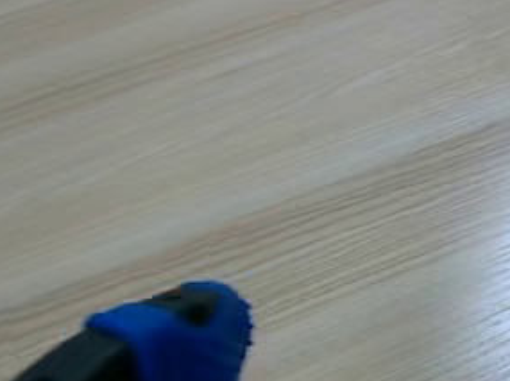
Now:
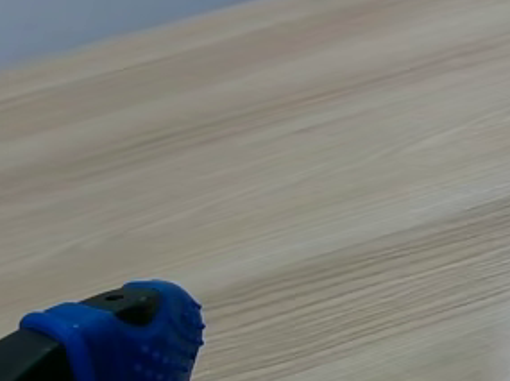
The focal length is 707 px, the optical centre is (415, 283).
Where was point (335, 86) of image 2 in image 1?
[260, 22]
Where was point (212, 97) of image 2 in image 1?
[123, 40]
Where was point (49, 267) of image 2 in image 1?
out of view
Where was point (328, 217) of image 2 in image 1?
[265, 168]
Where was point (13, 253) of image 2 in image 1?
out of view
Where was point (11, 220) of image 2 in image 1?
out of view
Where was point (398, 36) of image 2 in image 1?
out of view
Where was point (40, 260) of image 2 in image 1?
out of view
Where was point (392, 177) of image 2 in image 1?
[331, 121]
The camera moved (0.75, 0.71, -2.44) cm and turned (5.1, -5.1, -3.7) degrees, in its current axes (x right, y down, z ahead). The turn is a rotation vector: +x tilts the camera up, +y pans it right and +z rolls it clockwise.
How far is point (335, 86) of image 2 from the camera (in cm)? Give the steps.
In image 1: (260, 22)
Lens distortion: small
Corrected for the turn = (260, 22) rotated by (-5.1, 5.1, 3.7) degrees = (343, 88)
Shift in x = 343 - 335 = 8 px, too small to triangulate
Depth by eye ≈ 54.6 cm
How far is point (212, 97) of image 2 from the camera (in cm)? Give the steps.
In image 1: (123, 40)
Lens distortion: small
Corrected for the turn = (123, 40) rotated by (-5.1, 5.1, 3.7) degrees = (214, 99)
Shift in x = 214 - 212 = 2 px, too small to triangulate
Depth by eye ≈ 56.0 cm
